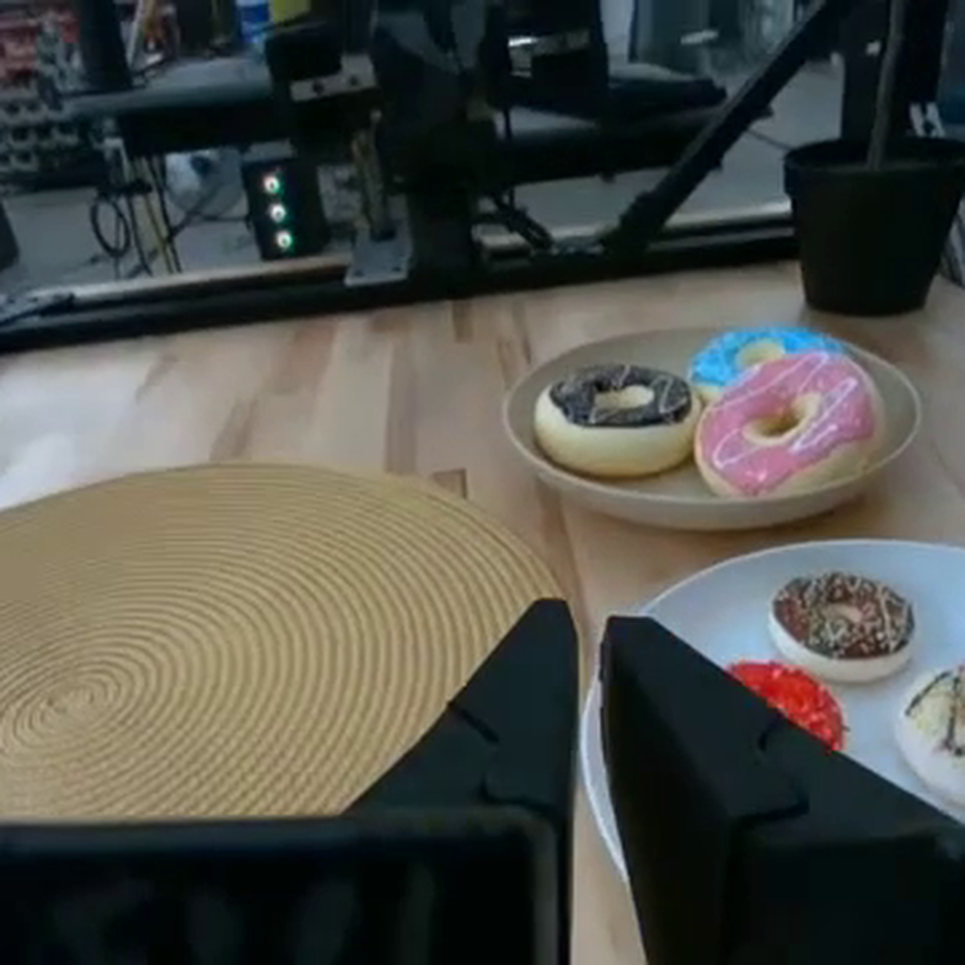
**vertically in the picture, does the tiny brown donut near column 840, row 615 go down or up to reach the small blue donut near column 714, row 379?**
up

**In terms of width, is the tiny brown donut near column 840, row 615 smaller than 8.6 centimetres? Answer yes or no.**
yes

**In which direction, left or right, would the tiny brown donut near column 840, row 615 need to slide to be horizontally centred in this wrist-camera image?**
left

